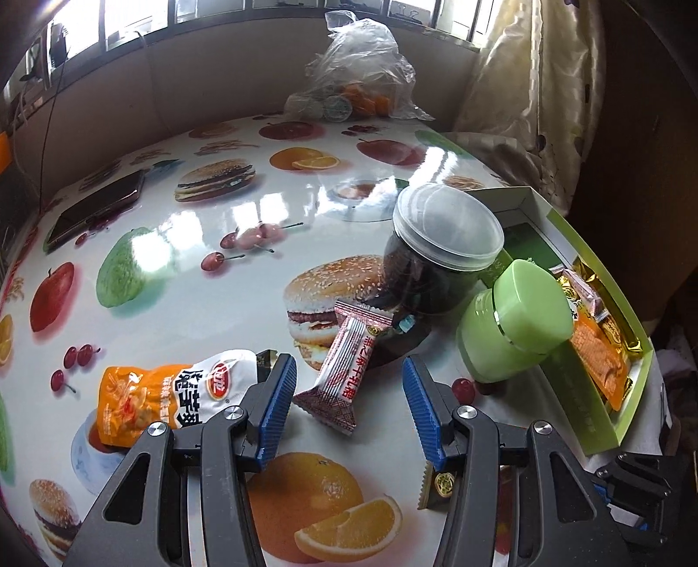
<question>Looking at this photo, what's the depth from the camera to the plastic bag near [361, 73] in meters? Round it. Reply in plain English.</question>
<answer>In this image, the depth of the plastic bag near [361, 73] is roughly 0.31 m.</answer>
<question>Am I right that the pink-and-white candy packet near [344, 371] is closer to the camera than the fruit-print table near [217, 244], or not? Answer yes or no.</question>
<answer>Yes</answer>
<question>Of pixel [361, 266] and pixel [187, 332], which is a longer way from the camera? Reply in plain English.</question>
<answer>Looking at pixel [361, 266] and pixel [187, 332], the one further back is pixel [361, 266].</answer>
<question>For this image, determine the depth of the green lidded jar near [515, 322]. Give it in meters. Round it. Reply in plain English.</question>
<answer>The green lidded jar near [515, 322] sits 0.11 m from the camera.</answer>
